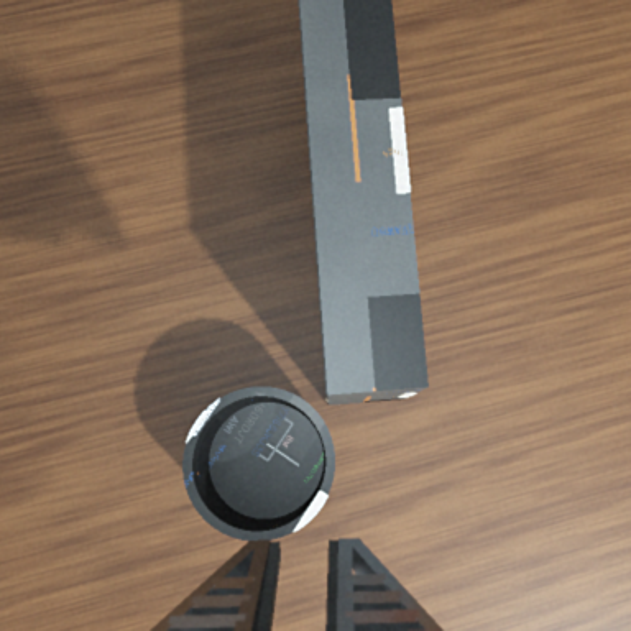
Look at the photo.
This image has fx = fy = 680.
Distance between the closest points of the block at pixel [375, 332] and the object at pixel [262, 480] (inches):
0.2 inches
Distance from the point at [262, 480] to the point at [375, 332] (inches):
3.5 inches
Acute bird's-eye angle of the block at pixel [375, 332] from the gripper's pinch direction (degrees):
86 degrees
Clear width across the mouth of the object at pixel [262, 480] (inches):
1.8 inches
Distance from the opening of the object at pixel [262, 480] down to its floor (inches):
1.0 inches
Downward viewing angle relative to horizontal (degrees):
80 degrees
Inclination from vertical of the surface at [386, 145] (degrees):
90 degrees
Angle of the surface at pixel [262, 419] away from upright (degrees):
90 degrees
